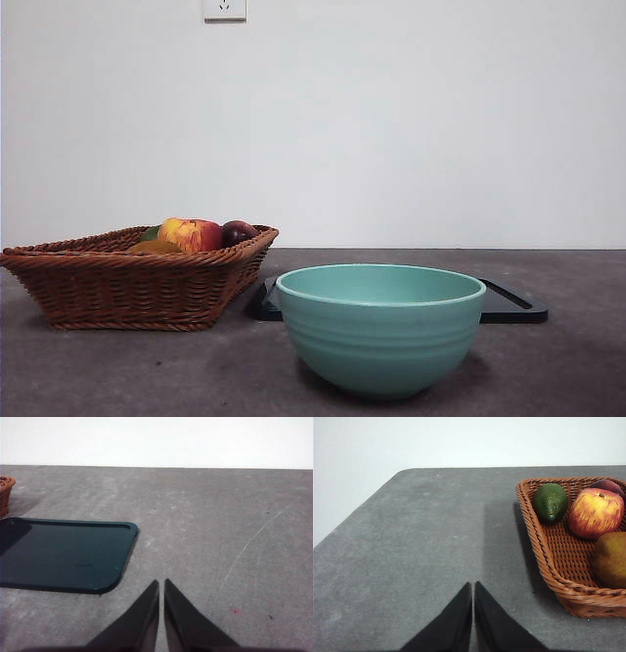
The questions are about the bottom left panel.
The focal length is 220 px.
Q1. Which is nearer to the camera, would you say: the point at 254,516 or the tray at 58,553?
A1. the tray at 58,553

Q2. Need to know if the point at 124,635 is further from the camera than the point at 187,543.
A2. nope

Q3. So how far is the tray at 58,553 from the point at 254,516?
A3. 351 mm

